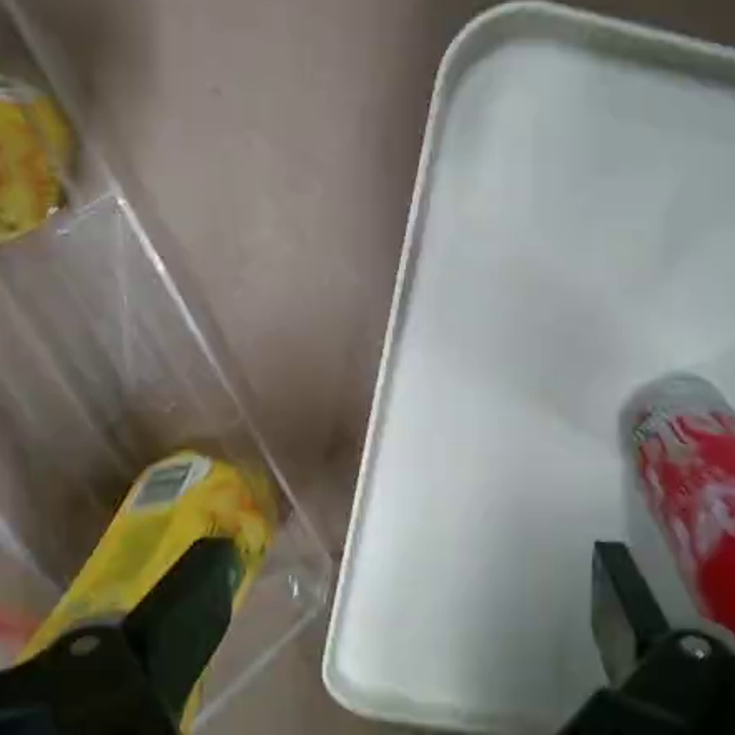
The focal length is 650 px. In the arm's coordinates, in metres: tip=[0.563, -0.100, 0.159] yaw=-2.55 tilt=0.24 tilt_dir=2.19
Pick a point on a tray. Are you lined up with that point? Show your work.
Tray: pixel (642, 202)
Where the gripper would land: (433, 337)
Gap right in the picture ~ 0.090 m
Gap up in the picture ~ 0.061 m
Picture right, in the arm's axes = (cos(yaw), sin(yaw)) = (cos(-2.55), sin(-2.55)) = (-0.830, -0.558)
Picture up, in the arm's axes = (-sin(yaw), cos(yaw)) = (0.558, -0.830)
Move = gap right * picture right + gap up * picture up = 0.090 * (-0.830, -0.558) + 0.061 * (0.558, -0.830) = (-0.041, -0.101) m
New position = tip + move = (0.563, -0.100) + (-0.041, -0.101) = (0.522, -0.201) m
Distance to move = sqrt((-0.041)**2 + (-0.101)**2) = 0.109 m
Lined up (within 0.02 m)? 0.109 >= 0.02, so no
